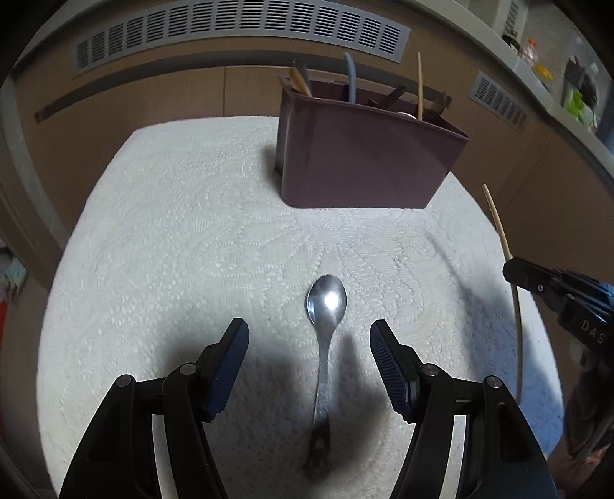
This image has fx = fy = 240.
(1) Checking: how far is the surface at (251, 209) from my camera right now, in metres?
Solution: 0.202
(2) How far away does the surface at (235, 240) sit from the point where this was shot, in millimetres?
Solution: 179
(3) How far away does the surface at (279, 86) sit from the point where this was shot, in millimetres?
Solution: 308
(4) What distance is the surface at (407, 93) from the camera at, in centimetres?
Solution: 33.8
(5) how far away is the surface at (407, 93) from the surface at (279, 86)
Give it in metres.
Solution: 0.241
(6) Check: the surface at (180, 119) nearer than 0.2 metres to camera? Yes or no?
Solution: No.
